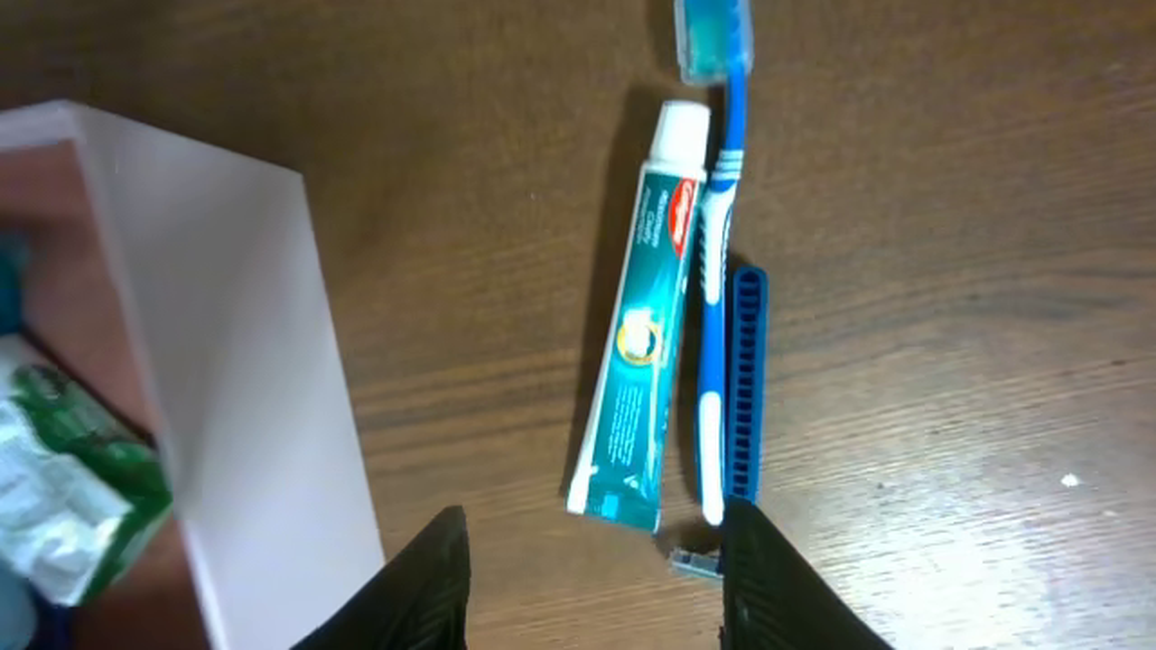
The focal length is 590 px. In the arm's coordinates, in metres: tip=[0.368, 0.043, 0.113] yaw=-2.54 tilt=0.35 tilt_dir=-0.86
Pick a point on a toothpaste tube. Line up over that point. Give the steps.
Toothpaste tube: pixel (616, 486)
Where the gripper would land: (588, 392)
Error right in the image ≈ 0.010 m
Error up in the image ≈ -0.033 m
Image right, in the arm's axes = (cos(yaw), sin(yaw)) = (cos(-2.54), sin(-2.54)) = (-0.824, -0.566)
Image up, in the arm's axes = (-sin(yaw), cos(yaw)) = (0.566, -0.824)
Move = error right * image right + error up * image up = 0.010 * (-0.824, -0.566) + (-0.033) * (0.566, -0.824) = (-0.027, 0.022) m
Goal = tip + move = (0.368, 0.043) + (-0.027, 0.022) = (0.341, 0.065) m
Length of the move = sqrt((-0.027)^2 + 0.022^2) = 0.035 m
Already lined up (within 0.02 m)? 0.035 >= 0.02, so no
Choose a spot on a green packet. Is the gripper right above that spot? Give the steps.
Green packet: pixel (85, 499)
Where the gripper would land: (588, 392)
Error right in the image ≈ -0.166 m
Error up in the image ≈ -0.032 m
Image right, in the arm's axes = (cos(yaw), sin(yaw)) = (cos(-2.54), sin(-2.54)) = (-0.824, -0.566)
Image up, in the arm's axes = (-sin(yaw), cos(yaw)) = (0.566, -0.824)
Move = error right * image right + error up * image up = -0.166 * (-0.824, -0.566) + (-0.032) * (0.566, -0.824) = (0.119, 0.120) m
Goal = tip + move = (0.368, 0.043) + (0.119, 0.120) = (0.487, 0.163) m
Length of the move = sqrt(0.119^2 + 0.120^2) = 0.169 m
Lined up (within 0.02 m)? 0.169 >= 0.02, so no
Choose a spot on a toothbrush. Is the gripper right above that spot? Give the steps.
Toothbrush: pixel (728, 168)
Where the gripper would land: (588, 392)
Error right in the image ≈ 0.047 m
Error up in the image ≈ 0.078 m
Image right, in the arm's axes = (cos(yaw), sin(yaw)) = (cos(-2.54), sin(-2.54)) = (-0.824, -0.566)
Image up, in the arm's axes = (-sin(yaw), cos(yaw)) = (0.566, -0.824)
Move = error right * image right + error up * image up = 0.047 * (-0.824, -0.566) + 0.078 * (0.566, -0.824) = (0.005, -0.091) m
Goal = tip + move = (0.368, 0.043) + (0.005, -0.091) = (0.373, -0.048) m
Length of the move = sqrt(0.005^2 + (-0.091)^2) = 0.091 m
Lined up (within 0.02 m)? 0.091 >= 0.02, so no
